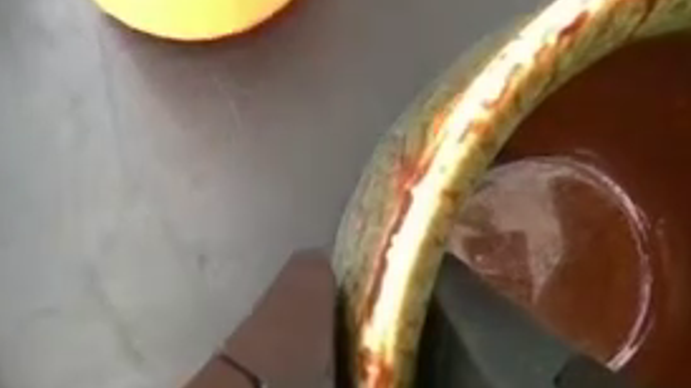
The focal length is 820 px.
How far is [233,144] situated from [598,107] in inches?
5.13

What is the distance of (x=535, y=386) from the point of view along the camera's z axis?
0.069 metres

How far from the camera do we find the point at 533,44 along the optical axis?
0.264ft

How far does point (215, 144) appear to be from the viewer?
0.259 m

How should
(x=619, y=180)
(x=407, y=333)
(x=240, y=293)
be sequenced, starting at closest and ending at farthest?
(x=407, y=333) → (x=619, y=180) → (x=240, y=293)

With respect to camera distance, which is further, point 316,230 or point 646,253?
point 316,230

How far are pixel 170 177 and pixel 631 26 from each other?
7.33 inches

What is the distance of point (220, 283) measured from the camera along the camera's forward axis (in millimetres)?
253

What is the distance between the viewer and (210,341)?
0.251 m

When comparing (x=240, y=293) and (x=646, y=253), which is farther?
(x=240, y=293)

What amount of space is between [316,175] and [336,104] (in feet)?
0.078

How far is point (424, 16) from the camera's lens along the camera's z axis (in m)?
0.268

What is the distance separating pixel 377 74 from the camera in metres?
0.264

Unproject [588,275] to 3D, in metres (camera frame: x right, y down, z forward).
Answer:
(0.054, 0.018, 0.186)

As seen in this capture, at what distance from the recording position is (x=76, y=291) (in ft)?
0.822

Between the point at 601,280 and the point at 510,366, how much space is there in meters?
0.122

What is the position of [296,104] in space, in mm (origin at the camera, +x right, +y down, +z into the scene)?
(-16, -29, 262)

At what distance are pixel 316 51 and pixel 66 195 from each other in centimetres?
9.2

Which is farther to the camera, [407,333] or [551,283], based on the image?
[551,283]

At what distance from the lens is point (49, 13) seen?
262mm

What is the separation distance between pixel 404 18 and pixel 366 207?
179 millimetres

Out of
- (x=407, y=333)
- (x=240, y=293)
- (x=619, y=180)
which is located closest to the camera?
(x=407, y=333)

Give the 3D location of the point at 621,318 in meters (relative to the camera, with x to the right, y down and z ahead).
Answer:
(0.061, 0.028, 0.187)
